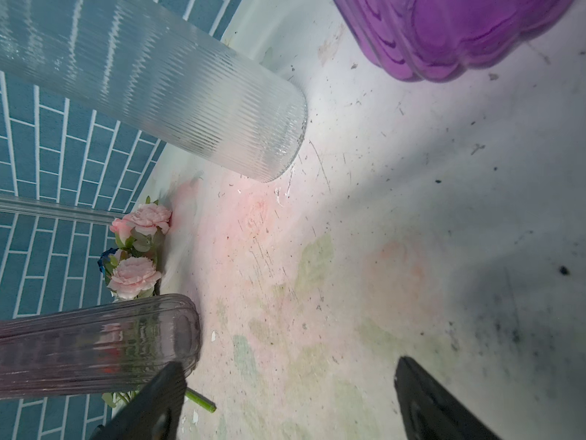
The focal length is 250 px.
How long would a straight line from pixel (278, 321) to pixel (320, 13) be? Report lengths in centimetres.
25.1 centimetres
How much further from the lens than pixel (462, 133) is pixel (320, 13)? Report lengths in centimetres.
9.5 centimetres
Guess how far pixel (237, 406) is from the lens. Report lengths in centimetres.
22.6 centimetres
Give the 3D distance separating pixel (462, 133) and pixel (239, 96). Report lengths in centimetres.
14.4 centimetres
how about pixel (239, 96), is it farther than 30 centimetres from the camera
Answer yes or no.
no
